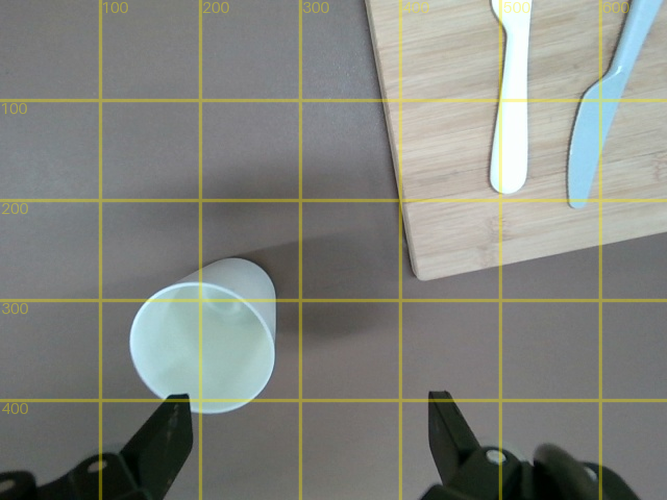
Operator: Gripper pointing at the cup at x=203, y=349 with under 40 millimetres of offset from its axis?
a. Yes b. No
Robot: b
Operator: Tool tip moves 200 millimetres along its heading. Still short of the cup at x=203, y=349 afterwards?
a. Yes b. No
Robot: b
